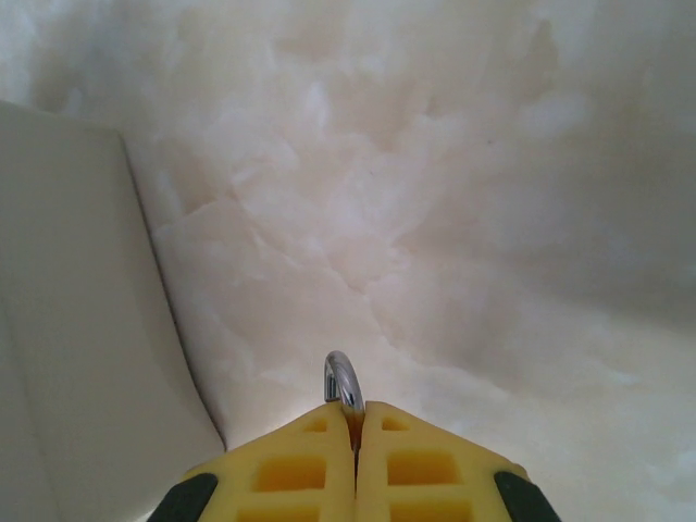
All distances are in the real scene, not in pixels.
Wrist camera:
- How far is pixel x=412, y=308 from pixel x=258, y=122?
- ~9.5 centimeters
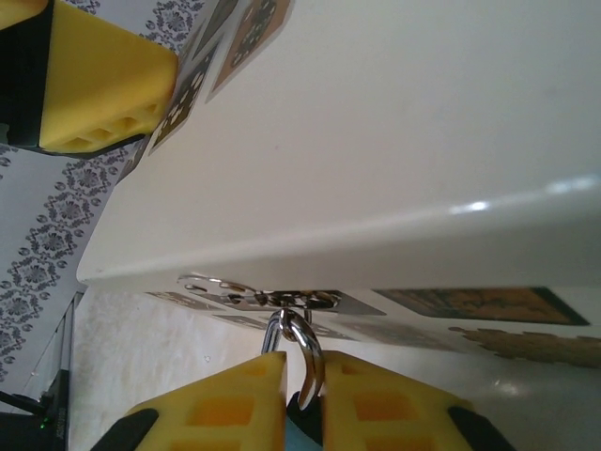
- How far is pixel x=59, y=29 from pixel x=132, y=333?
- ~25.8 centimeters
